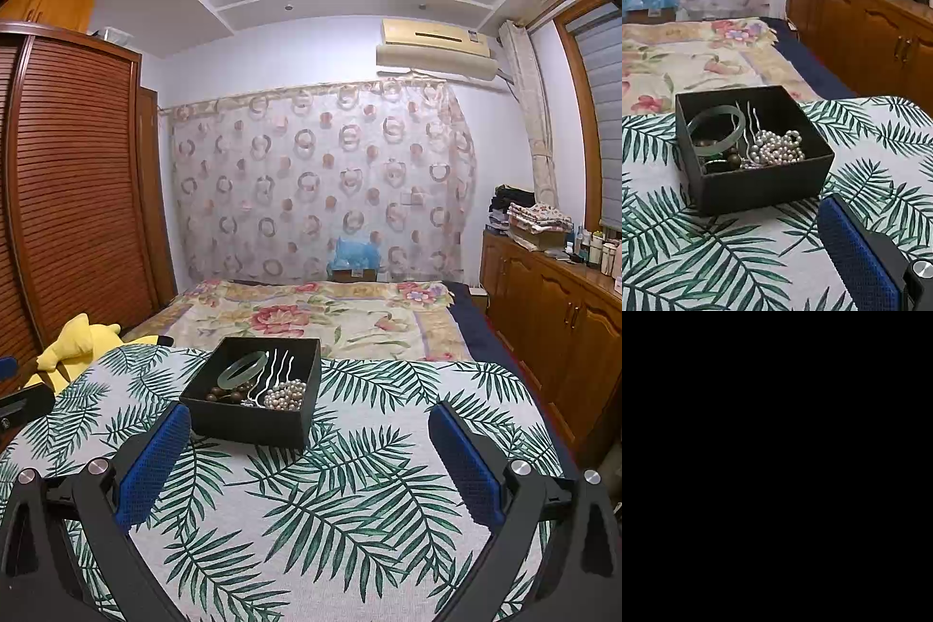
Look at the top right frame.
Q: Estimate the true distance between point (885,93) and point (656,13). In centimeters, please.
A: Just about 135.2 centimeters.
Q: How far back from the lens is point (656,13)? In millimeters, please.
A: Looks like 1751 millimeters.
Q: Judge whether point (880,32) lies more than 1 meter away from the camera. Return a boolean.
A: true
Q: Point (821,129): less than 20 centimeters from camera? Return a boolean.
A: false
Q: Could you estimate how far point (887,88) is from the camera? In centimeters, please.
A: Maybe 159.8 centimeters.
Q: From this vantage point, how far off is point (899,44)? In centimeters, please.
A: It's 146.7 centimeters away.
